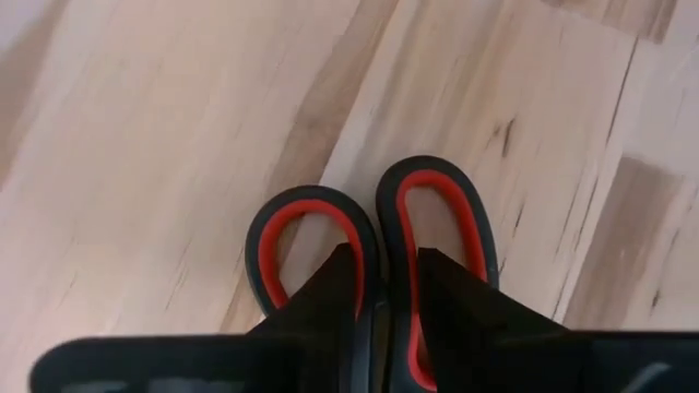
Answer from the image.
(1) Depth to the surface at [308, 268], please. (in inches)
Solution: 3.9 in
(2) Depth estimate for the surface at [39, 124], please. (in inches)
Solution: 4.0 in
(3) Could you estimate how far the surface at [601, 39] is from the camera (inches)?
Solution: 4.1 in
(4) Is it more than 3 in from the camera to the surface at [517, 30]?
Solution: yes
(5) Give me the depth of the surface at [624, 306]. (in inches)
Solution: 4.0 in
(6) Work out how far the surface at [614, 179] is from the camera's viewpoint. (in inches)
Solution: 4.0 in
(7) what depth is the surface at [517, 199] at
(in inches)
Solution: 4.0 in
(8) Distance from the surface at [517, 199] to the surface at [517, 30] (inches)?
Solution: 2.0 in
